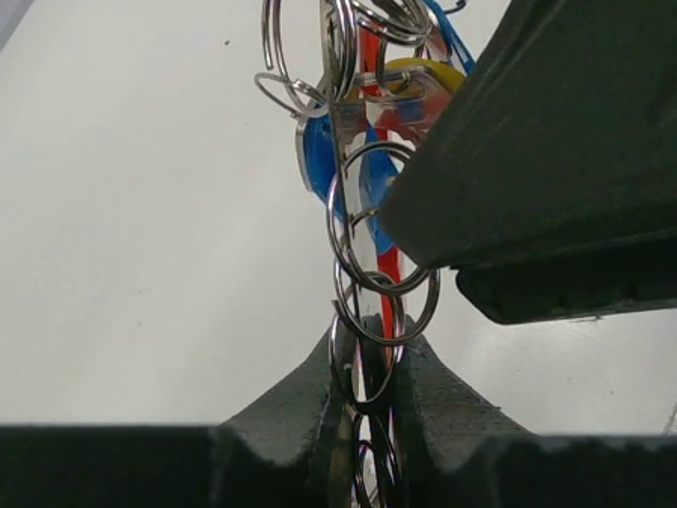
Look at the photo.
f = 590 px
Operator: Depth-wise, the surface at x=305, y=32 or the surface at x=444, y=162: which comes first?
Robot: I'd say the surface at x=444, y=162.
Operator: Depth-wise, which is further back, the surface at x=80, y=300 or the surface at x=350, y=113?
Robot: My answer is the surface at x=80, y=300.
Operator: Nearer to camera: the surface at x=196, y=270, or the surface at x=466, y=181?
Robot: The surface at x=466, y=181 is closer to the camera.
